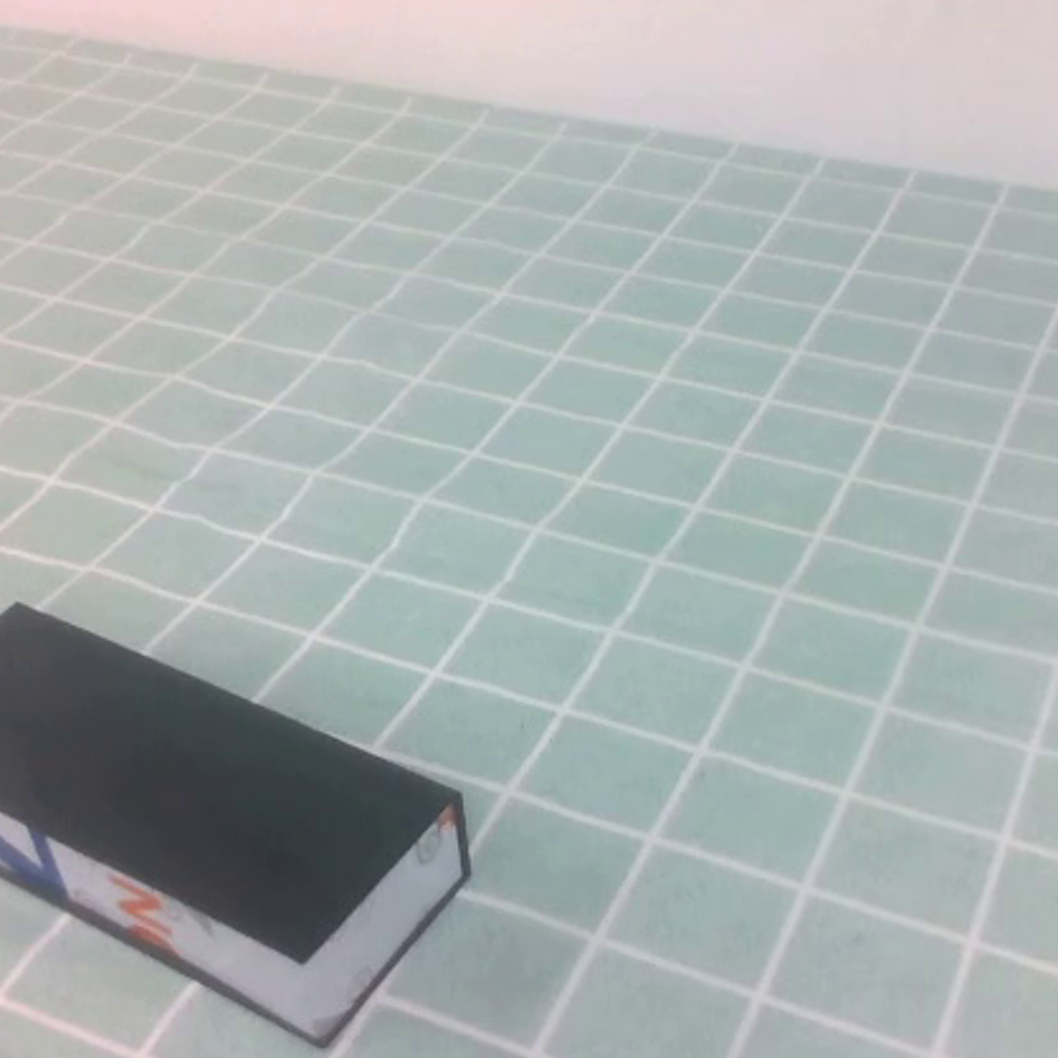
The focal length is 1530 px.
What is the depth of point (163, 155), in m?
0.812
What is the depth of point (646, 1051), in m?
0.409
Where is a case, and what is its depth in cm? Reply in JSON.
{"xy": [160, 816], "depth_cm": 41.6}
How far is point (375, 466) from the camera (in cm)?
60.7
